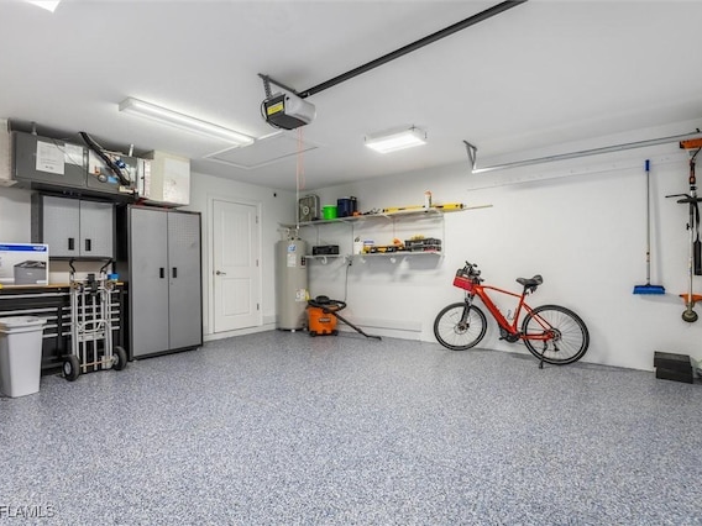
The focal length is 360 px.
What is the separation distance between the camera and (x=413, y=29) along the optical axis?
7.49 feet

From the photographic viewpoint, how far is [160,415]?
108 inches

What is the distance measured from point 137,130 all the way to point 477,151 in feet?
13.2

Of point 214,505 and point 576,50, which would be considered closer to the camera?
point 214,505

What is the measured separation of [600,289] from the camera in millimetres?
4018

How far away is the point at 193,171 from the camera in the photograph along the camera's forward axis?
558 cm

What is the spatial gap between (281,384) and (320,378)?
1.32 ft

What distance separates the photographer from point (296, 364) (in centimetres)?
417

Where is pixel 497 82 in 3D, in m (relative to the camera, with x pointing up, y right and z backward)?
(1.49, 1.21, -2.91)

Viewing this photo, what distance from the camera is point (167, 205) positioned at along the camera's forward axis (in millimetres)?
4985

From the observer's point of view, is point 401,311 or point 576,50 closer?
point 576,50

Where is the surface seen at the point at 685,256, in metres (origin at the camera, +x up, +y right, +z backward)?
(0.07, 3.43, -3.55)

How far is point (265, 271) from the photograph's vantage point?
6.60 m

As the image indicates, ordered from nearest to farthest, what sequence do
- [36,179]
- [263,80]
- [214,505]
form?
1. [214,505]
2. [263,80]
3. [36,179]

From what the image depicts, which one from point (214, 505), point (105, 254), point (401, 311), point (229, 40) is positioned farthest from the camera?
point (401, 311)

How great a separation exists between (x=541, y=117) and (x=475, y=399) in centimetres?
284

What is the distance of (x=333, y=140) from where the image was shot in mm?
4261

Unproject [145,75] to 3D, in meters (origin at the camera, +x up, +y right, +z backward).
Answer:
(1.46, -1.60, -2.87)

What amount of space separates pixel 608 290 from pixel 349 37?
379cm

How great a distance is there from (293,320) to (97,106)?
161 inches

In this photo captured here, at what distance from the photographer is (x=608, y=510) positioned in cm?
158

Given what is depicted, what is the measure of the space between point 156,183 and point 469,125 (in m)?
3.84

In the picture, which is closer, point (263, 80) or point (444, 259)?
point (263, 80)
